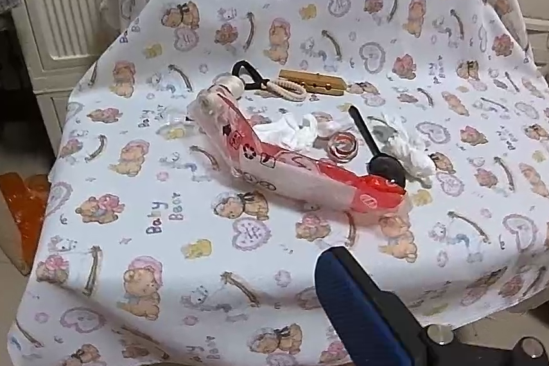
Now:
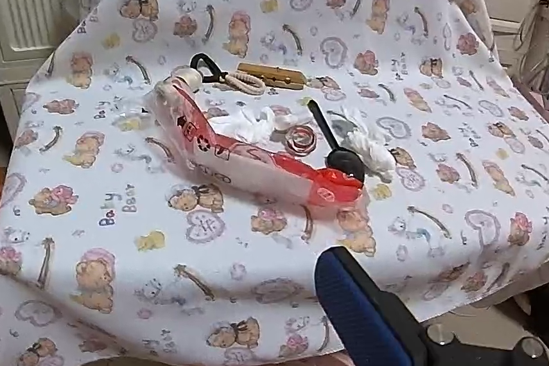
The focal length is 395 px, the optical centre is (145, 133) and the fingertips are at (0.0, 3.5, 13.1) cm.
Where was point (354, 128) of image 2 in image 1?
[395, 134]
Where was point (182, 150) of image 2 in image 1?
[227, 158]
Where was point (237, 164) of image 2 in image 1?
[282, 172]
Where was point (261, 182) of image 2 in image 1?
[305, 189]
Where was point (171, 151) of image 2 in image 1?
[216, 159]
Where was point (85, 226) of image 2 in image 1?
[131, 234]
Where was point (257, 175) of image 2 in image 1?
[301, 182]
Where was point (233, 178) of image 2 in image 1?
[278, 186]
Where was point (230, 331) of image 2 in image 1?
[273, 337]
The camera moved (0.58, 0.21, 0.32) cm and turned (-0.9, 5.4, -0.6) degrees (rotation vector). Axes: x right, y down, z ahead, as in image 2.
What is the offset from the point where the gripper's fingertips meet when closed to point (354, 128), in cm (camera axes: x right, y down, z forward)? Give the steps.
In image 1: (395, 134)
Lens distortion: too large to triangulate
Depth ~ 28.5 cm
Right of the camera ~ 16.8 cm
Down from the camera ~ -0.3 cm
From the fingertips = (right, down, depth) - fingertips = (16.8, -0.3, 28.5) - (0.0, 3.5, 13.1) = (16.8, -3.8, 15.4) cm
Would the fingertips close on that exact spot? no
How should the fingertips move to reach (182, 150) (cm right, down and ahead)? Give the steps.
In image 1: (227, 158)
Lens distortion: small
Corrected for the turn = (227, 158) rotated by (0.9, -5.4, 0.6) degrees = (189, 152)
Parallax in x = 189 - 182 = 7 px, too small to triangulate
Depth ~ 26.7 cm
Right of the camera = (x - centre x) * depth / focal length = (182 - 145) * 26.7 / 395 = 2.5 cm
Down from the camera = (y - centre y) * depth / focal length = (150 - 133) * 26.7 / 395 = 1.1 cm
From the fingertips = (right, down, depth) - fingertips = (2.5, 1.1, 26.7) - (0.0, 3.5, 13.1) = (2.5, -2.4, 13.6) cm
Would the fingertips close on that exact spot? no
